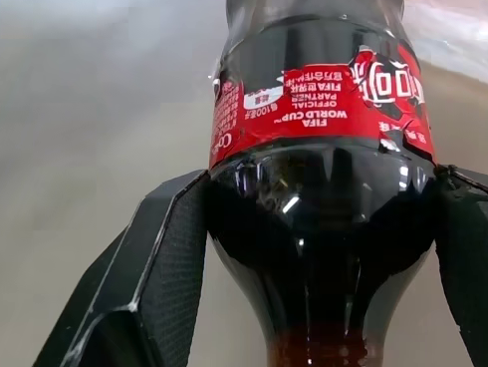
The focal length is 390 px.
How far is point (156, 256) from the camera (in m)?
0.06
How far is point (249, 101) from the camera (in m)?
0.09
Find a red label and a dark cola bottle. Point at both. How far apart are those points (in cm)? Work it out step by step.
Red label: pixel (368, 98), depth: about 8.5 cm
Dark cola bottle: pixel (320, 209), depth: about 7.6 cm
Gap in the image plane: about 2.5 cm
Depth gap = 8.5 - 7.6 = 0.9 cm
Straight-line distance = sqrt(gap in the image plane^2 + depth gap^2) = sqrt(2.5^2 + 0.9^2) = 2.7 cm
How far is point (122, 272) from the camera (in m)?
0.06
